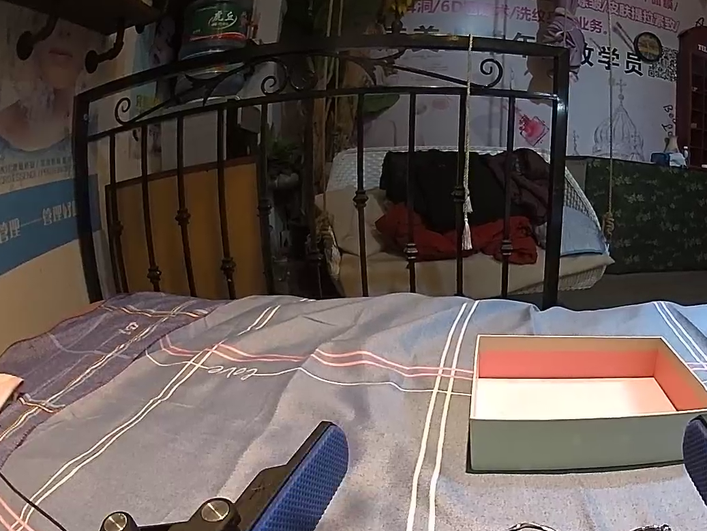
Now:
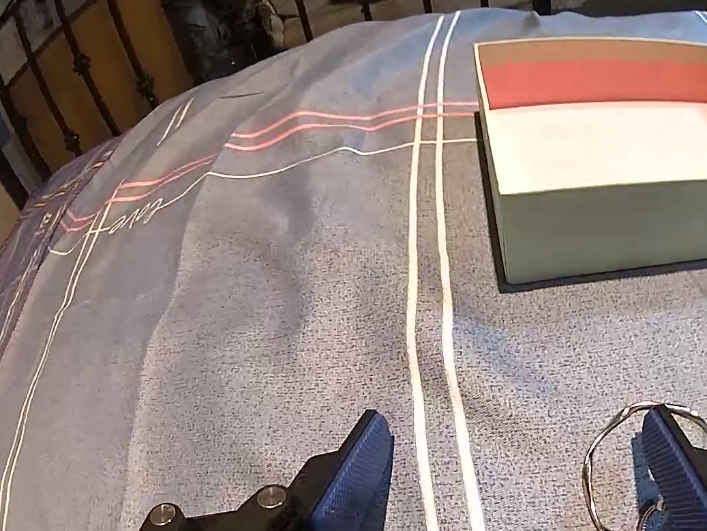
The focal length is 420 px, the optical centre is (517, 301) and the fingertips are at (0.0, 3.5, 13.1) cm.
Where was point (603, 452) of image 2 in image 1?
out of view
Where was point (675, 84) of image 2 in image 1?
[610, 366]
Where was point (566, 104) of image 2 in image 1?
[531, 379]
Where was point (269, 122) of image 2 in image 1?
[342, 351]
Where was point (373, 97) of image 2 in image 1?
[411, 355]
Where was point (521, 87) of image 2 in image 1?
[502, 366]
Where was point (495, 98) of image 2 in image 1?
[484, 372]
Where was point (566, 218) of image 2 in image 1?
[501, 436]
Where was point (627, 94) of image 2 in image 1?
[574, 374]
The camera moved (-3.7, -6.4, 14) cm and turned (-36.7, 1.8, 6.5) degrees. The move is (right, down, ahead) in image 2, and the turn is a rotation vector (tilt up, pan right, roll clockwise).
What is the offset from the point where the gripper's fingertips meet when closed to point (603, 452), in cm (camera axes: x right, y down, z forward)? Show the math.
In image 1: out of view, so can't triangulate
Estimated depth ≈ 12.4 cm
Right of the camera ≈ 2.7 cm
Down from the camera ≈ 4.7 cm
Offset = (right, down, depth) - fingertips = (2.7, 4.7, 12.4) - (0.0, 3.5, 13.1) = (2.7, 1.2, -0.7) cm
Between the fingers? maybe
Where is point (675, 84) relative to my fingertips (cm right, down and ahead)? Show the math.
In image 1: (610, 366)
Lens distortion: too large to triangulate
Estimated depth ≈ 24.8 cm
Right of the camera ≈ 10.9 cm
Down from the camera ≈ -15.0 cm
Offset = (right, down, depth) - fingertips = (10.9, -15.0, 24.8) - (0.0, 3.5, 13.1) = (10.9, -18.5, 11.7) cm
Between the fingers? no
